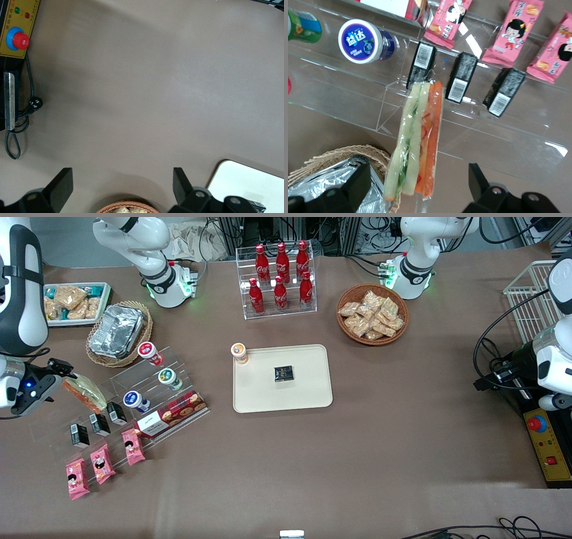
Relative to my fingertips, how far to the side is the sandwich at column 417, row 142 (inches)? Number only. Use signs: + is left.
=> 0.3
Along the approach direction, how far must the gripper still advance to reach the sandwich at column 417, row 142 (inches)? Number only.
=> 1.7
